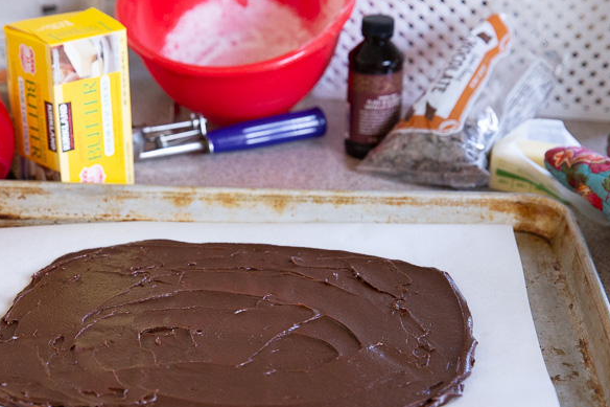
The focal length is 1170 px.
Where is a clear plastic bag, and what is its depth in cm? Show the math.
Position in the image: (466, 111)
Endpoints: (395, 178), (533, 50)
Size in the image = sqrt((533 - 395)**2 + (178 - 50)**2) = 188 px
True size ~ 14.3 cm
Distance = focal length * true size / size in the image = 1170 * 14.3 / 188 = 89.0 cm
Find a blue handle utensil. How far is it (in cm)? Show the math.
Position in the image: (226, 135)
Endpoints: (134, 145), (326, 122)
Size in the image = sqrt((326 - 134)**2 + (145 - 122)**2) = 193 px
True size ~ 15.5 cm
Distance = focal length * true size / size in the image = 1170 * 15.5 / 193 = 94.0 cm
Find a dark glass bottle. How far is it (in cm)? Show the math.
Position in the image: (373, 86)
Endpoints: (365, 156), (381, 15)
Size in the image = sqrt((381 - 365)**2 + (156 - 15)**2) = 142 px
True size ~ 10.8 cm
Distance = focal length * true size / size in the image = 1170 * 10.8 / 142 = 89.0 cm
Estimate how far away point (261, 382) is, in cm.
68.2
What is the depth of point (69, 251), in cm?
80.2
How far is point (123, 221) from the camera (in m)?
0.833
